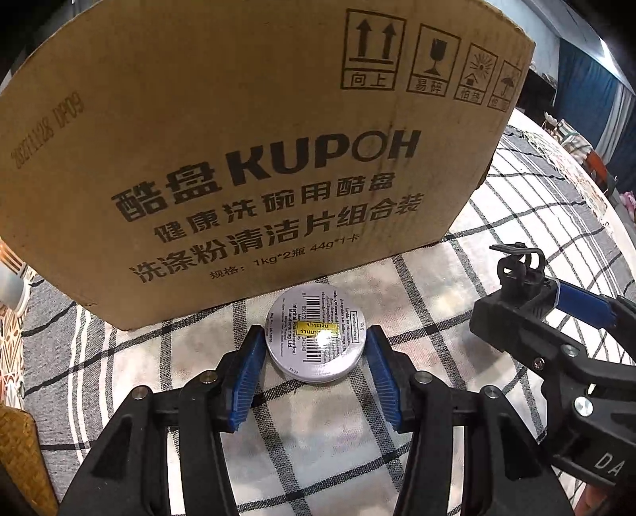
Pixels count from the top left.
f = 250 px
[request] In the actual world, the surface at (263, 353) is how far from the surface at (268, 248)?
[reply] The distance is about 5.3 cm.
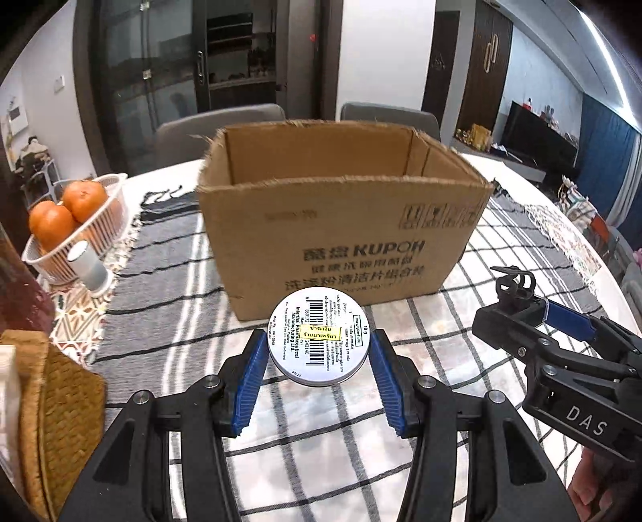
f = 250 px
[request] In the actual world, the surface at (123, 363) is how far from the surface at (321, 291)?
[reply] The distance is about 23.6 cm.
